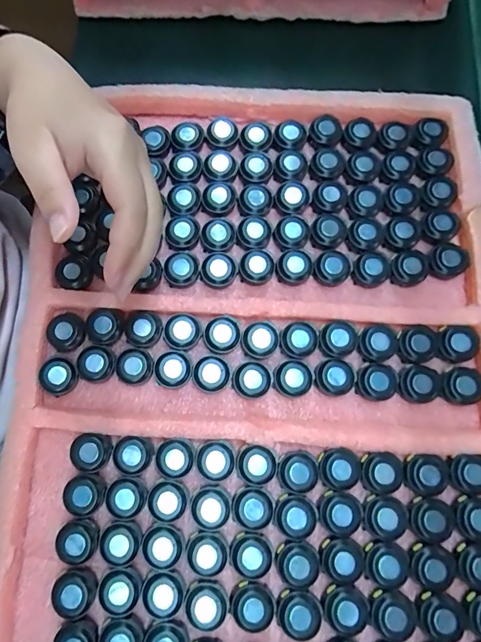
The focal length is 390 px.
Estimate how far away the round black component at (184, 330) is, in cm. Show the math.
Opposite edges: (164, 332), (200, 332)
Physical size ≈ 2.9 cm
Size in pixels = 200 − 164 = 36 px
Distance = focal length × physical size ÷ size in pixels = 390 × 2.9 ÷ 36 = 31.4 cm
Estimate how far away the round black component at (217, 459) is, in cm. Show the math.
Opposite edges: (215, 441), (215, 481)
Physical size ≈ 3.0 cm
Size in pixels = 481 − 441 = 40 px
Distance = focal length × physical size ÷ size in pixels = 390 × 3.0 ÷ 40 = 29.2 cm
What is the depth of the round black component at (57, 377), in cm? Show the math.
Opposite edges: (57, 357), (57, 396)
Physical size ≈ 3.0 cm
Size in pixels = 396 − 357 = 39 px
Distance = focal length × physical size ÷ size in pixels = 390 × 3.0 ÷ 39 = 30.0 cm
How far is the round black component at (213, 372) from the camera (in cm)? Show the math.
Opposite edges: (193, 374), (229, 374)
Physical size ≈ 2.9 cm
Size in pixels = 229 − 193 = 36 px
Distance = focal length × physical size ÷ size in pixels = 390 × 2.9 ÷ 36 = 31.4 cm
